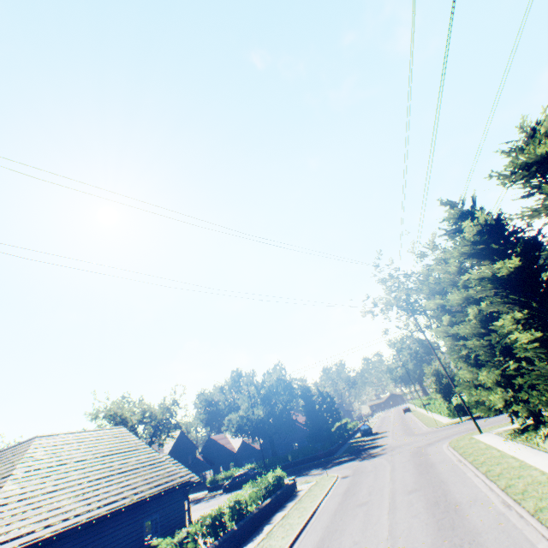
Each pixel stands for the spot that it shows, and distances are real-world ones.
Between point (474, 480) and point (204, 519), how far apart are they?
13.2 meters

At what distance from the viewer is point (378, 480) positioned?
1777 cm

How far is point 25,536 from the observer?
30.9 ft

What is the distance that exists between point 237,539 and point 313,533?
14.2ft

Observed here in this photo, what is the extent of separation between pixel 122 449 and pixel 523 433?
24700 millimetres

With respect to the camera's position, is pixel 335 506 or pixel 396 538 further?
pixel 335 506

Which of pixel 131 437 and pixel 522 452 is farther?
pixel 131 437

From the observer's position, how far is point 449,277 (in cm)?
1791

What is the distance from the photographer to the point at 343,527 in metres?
12.3

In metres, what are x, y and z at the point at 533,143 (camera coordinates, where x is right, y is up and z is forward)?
(7.93, 3.98, 8.36)

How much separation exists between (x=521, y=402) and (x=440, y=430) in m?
18.6

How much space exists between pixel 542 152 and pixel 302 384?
4127 cm

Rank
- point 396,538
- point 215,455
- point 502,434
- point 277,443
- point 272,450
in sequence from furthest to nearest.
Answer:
1. point 215,455
2. point 277,443
3. point 272,450
4. point 502,434
5. point 396,538

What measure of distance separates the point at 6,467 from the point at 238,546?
11.8m

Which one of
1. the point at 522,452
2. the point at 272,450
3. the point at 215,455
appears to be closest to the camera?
the point at 522,452

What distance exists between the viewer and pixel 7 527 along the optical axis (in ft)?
31.2

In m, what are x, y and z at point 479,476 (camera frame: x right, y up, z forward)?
(9.61, -9.45, 12.78)

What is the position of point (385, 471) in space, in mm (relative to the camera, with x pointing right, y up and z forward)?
(7946, -14035, 19484)

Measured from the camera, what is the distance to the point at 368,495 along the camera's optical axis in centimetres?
1550

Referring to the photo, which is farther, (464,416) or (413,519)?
(464,416)

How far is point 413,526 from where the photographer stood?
33.7 feet

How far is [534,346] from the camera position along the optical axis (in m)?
10.6

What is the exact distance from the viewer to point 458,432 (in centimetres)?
2438
